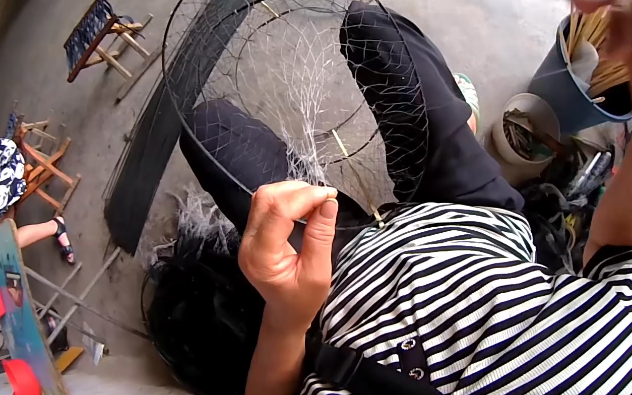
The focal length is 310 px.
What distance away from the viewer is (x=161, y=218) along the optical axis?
95.4 cm

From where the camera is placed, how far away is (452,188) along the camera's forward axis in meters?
0.385

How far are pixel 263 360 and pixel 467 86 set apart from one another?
2.443 feet

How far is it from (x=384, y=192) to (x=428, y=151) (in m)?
0.157

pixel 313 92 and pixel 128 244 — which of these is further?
pixel 128 244

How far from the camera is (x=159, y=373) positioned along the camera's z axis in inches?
34.22

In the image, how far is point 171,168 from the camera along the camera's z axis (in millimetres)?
951

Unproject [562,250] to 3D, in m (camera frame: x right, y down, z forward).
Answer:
(0.595, 0.134, 0.567)

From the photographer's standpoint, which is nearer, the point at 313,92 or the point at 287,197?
the point at 287,197

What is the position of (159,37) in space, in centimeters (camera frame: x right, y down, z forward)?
(-61.2, -62.1, 98.6)

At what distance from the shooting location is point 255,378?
0.302m

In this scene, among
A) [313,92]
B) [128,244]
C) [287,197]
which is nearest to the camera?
[287,197]

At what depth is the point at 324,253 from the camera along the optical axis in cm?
22.1

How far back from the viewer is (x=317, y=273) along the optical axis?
21.8 centimetres

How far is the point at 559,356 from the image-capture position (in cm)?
14.2

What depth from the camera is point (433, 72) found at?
1.260 feet

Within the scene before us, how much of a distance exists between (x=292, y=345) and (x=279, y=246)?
123 mm

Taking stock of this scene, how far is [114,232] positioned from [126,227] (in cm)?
8.3

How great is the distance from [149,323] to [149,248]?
29.1 cm

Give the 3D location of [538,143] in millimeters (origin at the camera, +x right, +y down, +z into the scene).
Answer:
(552, -127, 615)

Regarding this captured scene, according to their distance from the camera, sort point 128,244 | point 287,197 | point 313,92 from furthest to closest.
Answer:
point 128,244 → point 313,92 → point 287,197

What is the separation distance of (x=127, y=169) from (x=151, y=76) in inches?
14.21
